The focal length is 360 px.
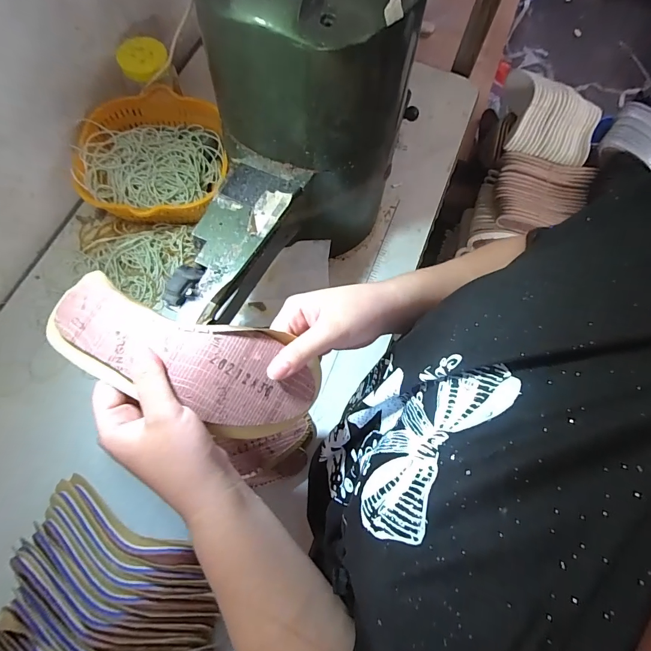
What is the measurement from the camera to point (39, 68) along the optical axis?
17.82 inches

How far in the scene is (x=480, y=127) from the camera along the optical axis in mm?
987

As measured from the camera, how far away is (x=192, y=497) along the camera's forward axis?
9.61 inches

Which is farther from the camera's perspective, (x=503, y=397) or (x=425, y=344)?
(x=425, y=344)

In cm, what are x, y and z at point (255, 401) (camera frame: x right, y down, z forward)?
(-5.6, 6.1, 29.2)

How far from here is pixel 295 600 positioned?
0.854ft

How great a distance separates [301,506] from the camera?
43.5cm

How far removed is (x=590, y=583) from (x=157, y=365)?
0.856 ft

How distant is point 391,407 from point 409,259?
32.3 centimetres

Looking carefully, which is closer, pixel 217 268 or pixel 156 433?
pixel 156 433

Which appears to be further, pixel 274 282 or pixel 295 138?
pixel 274 282

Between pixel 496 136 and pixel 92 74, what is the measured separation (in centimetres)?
83.6

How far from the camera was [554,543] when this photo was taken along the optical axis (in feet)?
0.49

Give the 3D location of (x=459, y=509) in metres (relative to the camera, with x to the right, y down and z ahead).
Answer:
(0.066, 0.090, 0.178)

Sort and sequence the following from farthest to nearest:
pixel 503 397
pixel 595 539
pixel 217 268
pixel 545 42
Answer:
pixel 545 42
pixel 217 268
pixel 503 397
pixel 595 539

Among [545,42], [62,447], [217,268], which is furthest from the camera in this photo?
[545,42]

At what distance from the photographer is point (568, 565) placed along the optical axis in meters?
0.14

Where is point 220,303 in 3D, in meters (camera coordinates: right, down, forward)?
(-0.100, -0.021, 0.344)

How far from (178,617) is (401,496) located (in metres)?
0.30

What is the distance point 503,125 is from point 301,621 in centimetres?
101.2

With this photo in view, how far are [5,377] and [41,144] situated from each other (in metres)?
0.30

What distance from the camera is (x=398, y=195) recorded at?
0.60 metres

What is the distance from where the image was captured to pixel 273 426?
0.30 meters
